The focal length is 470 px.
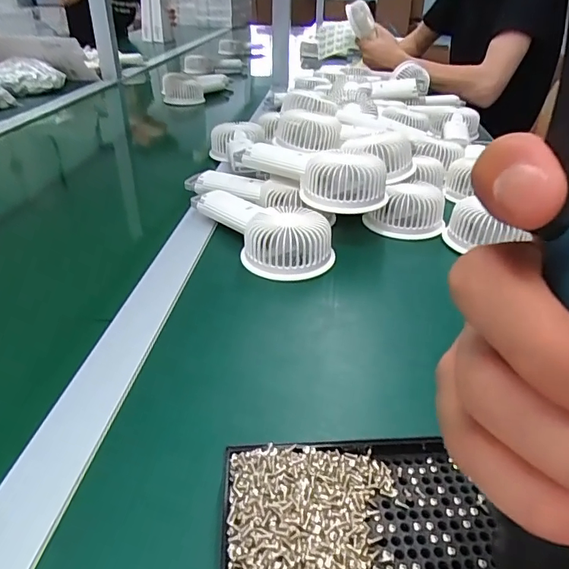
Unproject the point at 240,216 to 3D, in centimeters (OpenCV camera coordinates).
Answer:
(-4.5, -6.9, 48.0)

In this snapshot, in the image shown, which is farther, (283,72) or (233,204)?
(283,72)

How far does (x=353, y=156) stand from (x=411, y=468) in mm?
325

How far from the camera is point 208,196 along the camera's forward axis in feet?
1.68

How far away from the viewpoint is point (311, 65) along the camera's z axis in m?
1.40

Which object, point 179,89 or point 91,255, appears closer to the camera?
point 179,89

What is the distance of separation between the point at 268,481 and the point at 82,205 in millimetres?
1168

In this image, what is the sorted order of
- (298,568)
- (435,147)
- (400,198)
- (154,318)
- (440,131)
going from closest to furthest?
(298,568), (400,198), (154,318), (435,147), (440,131)

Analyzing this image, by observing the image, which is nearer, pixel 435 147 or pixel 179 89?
pixel 435 147

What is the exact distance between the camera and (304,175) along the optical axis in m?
0.48

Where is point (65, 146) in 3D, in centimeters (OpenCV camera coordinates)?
(-51.9, -32.7, 111.9)

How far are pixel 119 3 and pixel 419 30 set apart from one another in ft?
3.90

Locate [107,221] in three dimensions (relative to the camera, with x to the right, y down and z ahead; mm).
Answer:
(-483, -171, 1291)

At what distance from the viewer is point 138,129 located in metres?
2.05

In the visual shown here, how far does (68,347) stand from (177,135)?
1.16 meters

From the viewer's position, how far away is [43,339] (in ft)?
4.17

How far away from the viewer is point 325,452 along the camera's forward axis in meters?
0.25

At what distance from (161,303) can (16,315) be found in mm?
868

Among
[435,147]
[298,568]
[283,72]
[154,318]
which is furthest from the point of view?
[283,72]

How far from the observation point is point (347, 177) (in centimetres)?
45.2

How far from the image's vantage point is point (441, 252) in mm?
485

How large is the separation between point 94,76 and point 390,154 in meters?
0.91

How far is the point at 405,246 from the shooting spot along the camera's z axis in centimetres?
49.5
